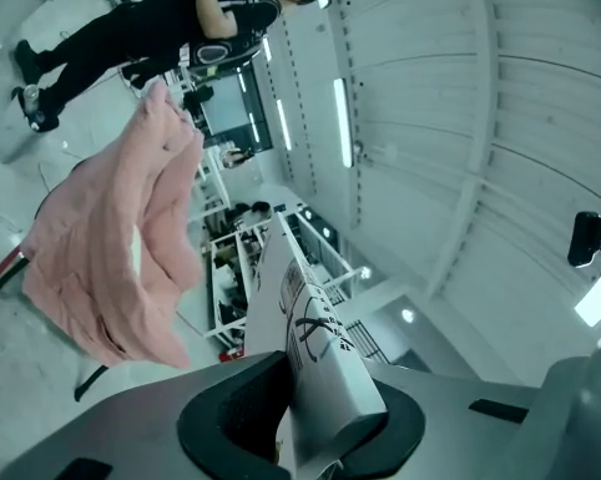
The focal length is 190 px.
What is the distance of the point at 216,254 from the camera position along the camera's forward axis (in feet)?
9.286

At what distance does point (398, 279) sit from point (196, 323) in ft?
8.662

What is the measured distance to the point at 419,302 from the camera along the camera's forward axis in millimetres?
2235

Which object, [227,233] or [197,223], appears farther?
[227,233]

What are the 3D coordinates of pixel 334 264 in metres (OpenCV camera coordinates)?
(0.497, 0.356, 2.683)

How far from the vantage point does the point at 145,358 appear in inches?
13.98

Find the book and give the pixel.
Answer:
(317, 328)

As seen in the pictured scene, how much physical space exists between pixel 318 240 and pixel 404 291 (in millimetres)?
1470

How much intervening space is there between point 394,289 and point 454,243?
1077mm

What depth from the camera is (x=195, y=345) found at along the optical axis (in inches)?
56.39

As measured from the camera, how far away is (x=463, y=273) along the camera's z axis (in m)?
1.766

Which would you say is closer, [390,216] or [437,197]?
[437,197]

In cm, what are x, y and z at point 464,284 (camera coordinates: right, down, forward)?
(190.7, 47.5, 177.1)

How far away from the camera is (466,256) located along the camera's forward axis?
167.5cm

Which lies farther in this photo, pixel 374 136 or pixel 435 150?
pixel 374 136

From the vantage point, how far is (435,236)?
205.5cm

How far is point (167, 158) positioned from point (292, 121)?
4798 mm

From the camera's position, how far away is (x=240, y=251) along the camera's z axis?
113.15 inches
